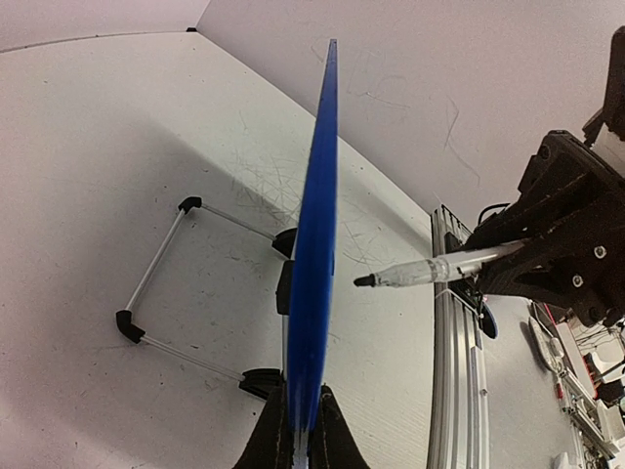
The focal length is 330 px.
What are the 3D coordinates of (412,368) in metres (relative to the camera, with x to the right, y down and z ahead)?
(0.127, 0.164, 0.351)

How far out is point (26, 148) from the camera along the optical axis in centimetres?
23.4

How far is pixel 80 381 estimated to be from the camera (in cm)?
16.2

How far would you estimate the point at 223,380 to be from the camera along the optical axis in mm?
224

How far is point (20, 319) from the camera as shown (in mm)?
158

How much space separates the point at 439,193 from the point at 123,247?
676 mm

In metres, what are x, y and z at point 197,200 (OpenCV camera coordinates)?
(-0.108, -0.028, 0.326)

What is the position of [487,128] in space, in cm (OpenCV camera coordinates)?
(39.5, -21.5, 62.0)

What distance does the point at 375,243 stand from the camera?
488mm

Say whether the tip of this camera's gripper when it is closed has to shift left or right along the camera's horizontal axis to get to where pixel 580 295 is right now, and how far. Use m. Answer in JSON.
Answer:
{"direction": "right", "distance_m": 0.139}

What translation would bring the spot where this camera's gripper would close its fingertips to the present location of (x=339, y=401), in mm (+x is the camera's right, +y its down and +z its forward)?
(31, 102, 175)

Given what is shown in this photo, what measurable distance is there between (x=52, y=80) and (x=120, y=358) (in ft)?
1.154

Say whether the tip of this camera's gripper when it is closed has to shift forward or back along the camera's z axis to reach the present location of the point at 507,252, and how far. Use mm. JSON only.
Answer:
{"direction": "forward", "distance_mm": 23}

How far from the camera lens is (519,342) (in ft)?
1.931

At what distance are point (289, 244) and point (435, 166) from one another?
0.496 metres

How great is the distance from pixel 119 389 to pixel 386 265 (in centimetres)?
37.9

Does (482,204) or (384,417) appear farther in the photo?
(482,204)

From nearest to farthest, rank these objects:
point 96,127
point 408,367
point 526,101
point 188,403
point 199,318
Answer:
point 188,403, point 199,318, point 96,127, point 408,367, point 526,101

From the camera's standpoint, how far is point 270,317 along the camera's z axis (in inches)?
11.43

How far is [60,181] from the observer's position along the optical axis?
0.241 m

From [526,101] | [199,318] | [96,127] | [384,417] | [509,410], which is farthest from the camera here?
[526,101]

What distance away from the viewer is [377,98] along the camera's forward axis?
669mm

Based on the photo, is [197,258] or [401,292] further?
[401,292]

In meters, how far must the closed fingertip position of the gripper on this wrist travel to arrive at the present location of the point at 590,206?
0.140

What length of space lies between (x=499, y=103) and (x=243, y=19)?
607 mm

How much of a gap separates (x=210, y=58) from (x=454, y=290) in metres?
0.648

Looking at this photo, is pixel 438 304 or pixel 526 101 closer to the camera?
pixel 438 304
